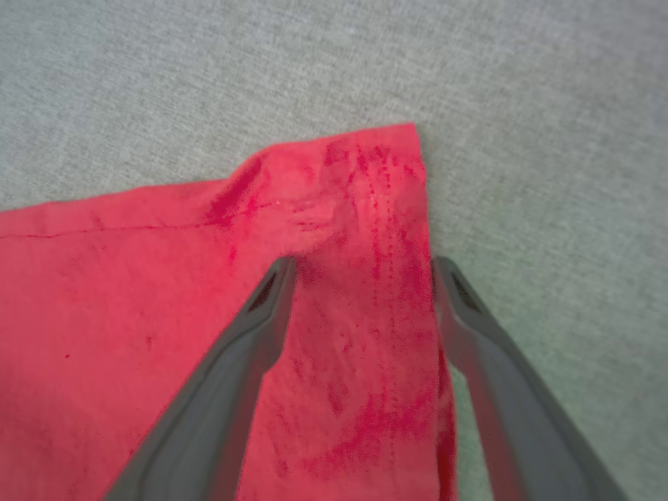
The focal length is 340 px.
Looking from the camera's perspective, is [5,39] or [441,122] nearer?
[441,122]

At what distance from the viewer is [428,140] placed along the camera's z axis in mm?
101

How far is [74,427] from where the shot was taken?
130 millimetres

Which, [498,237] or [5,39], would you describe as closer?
[498,237]

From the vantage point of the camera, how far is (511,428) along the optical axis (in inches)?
2.32

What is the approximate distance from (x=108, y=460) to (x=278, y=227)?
110mm

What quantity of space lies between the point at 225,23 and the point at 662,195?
146mm

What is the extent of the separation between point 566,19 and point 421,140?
0.183ft

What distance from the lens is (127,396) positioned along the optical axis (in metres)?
0.123

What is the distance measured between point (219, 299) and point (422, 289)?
6.5 centimetres

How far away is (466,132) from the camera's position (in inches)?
3.90

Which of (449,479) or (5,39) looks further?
(5,39)

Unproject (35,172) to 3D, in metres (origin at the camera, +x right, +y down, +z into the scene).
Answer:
(-0.110, -0.029, 0.128)

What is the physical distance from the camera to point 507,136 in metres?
0.097

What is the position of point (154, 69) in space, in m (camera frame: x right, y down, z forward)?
(-0.060, -0.061, 0.116)

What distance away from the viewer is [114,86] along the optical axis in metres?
0.119

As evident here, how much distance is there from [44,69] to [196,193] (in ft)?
0.257

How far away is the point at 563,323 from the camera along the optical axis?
0.098 m

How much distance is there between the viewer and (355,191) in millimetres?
101

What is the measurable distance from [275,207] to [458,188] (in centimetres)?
5.6

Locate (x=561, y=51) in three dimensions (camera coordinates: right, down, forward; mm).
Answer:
(67, -59, 93)
